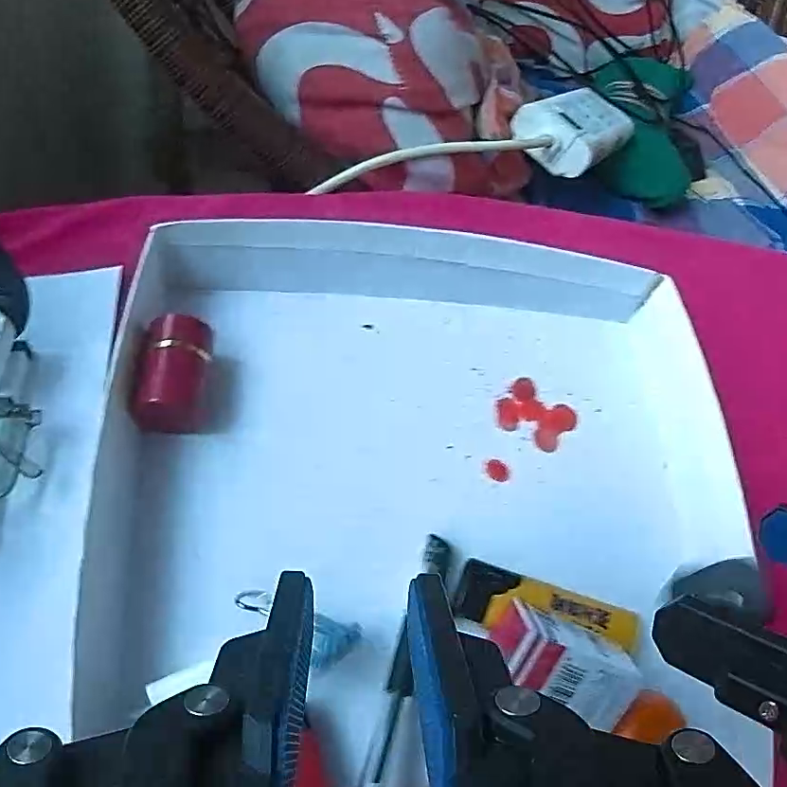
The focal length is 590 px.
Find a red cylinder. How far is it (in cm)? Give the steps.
Location: (177, 340)
Edges: (162, 432), (182, 314)
Span in pixels = sqrt((182 - 162)^2 + (432 - 314)^2) = 120 px
True span: about 4.8 cm
Depth = focal length * true span / span in pixels = 590 * 4.8 / 120 = 23.6 cm
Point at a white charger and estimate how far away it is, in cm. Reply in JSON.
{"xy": [588, 127], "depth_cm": 32.7}
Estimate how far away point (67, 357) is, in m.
0.241
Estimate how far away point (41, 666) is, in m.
0.188
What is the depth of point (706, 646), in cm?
11.3
